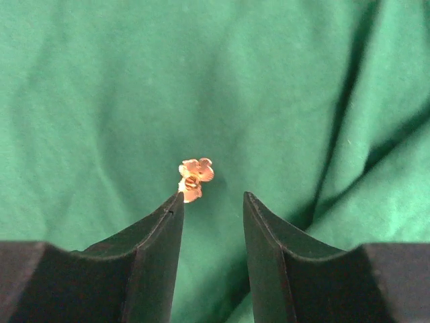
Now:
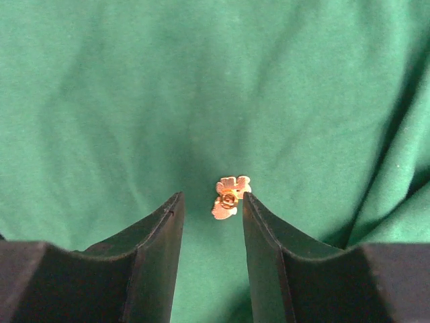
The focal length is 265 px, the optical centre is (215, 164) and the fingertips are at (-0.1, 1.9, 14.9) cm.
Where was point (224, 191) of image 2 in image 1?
[188, 174]
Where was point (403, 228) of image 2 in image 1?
[358, 203]
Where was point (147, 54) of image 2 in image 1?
[105, 44]
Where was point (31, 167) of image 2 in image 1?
[4, 155]
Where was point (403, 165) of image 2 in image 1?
[355, 141]
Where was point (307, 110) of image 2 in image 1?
[260, 92]
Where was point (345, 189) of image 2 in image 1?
[304, 168]
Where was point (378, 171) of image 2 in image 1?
[333, 148]
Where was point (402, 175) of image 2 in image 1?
[355, 151]
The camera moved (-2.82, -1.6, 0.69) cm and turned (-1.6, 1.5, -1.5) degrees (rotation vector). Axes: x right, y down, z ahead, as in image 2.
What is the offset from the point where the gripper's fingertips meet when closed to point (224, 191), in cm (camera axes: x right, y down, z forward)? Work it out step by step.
Same point in image 1: (188, 174)
Lens distortion: small
With the camera's turn undone = (188, 174) rotated by (1.6, -1.5, 1.5) degrees = (181, 166)
Disparity in x = 181 - 224 = -43 px
Pixels from centre = 181 - 215 = -34 px
Depth = (focal length * move right - pixels from centre * move ahead) / disparity = (265 * (-2.82) - (-34) * 0.69) / (-43) = (-747.3 - (-23.46)) / (-43) = -723.84 / (-43) = 16.8 cm
Right of the camera = (x - centre x) * depth / focal length = (224 - 215) * 16.8 / 265 = 0.6 cm
Down from the camera = (y - centre y) * depth / focal length = (191 - 164) * 16.8 / 265 = 1.7 cm
Offset = (right, down, depth) - fingertips = (0.6, 1.7, 16.8) - (-0.1, 1.9, 14.9) = (0.7, -0.2, 1.9) cm
Between the fingers? maybe
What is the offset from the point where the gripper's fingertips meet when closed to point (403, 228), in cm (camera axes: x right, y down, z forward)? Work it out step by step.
Same point in image 1: (358, 203)
Lens distortion: small
With the camera's turn undone = (358, 203) rotated by (1.6, -1.5, 1.5) degrees = (348, 199)
Disparity in x = 348 - 403 = -55 px
Pixels from centre = 348 - 215 = 133 px
Depth = (focal length * move right - pixels from centre * move ahead) / disparity = (265 * (-2.82) - 133 * 0.69) / (-55) = (-747.3 - 91.77) / (-55) = -839.07 / (-55) = 15.3 cm
Right of the camera = (x - centre x) * depth / focal length = (403 - 215) * 15.3 / 265 = 10.9 cm
Down from the camera = (y - centre y) * depth / focal length = (228 - 164) * 15.3 / 265 = 3.7 cm
Offset = (right, down, depth) - fingertips = (10.9, 3.7, 15.3) - (-0.1, 1.9, 14.9) = (11.0, 1.8, 0.4) cm
Between the fingers? no
